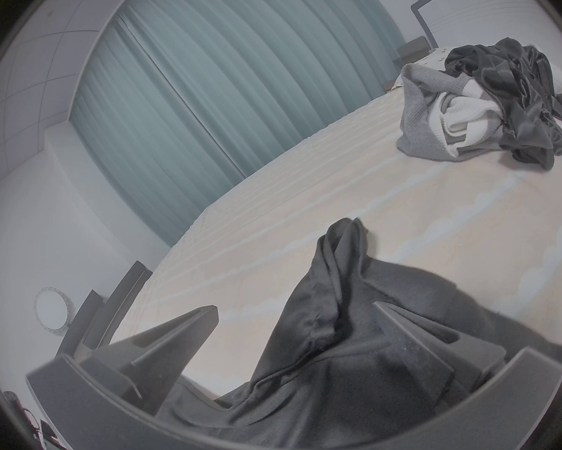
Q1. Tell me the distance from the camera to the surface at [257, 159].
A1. The surface at [257, 159] sits 1334 millimetres from the camera.

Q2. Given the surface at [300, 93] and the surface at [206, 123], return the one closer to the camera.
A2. Looking at the surface at [300, 93] and the surface at [206, 123], the camera sits closer to the surface at [300, 93].

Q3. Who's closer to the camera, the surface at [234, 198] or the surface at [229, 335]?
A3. In the depth comparison of the surface at [234, 198] and the surface at [229, 335], the closer one is the surface at [229, 335].

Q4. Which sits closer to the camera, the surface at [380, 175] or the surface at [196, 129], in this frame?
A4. Checking the surface at [380, 175] against the surface at [196, 129], the one with less depth is the surface at [380, 175].

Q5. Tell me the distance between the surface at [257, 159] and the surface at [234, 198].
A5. Measured in 3D, the distance from the surface at [257, 159] to the surface at [234, 198] is 690 millimetres.

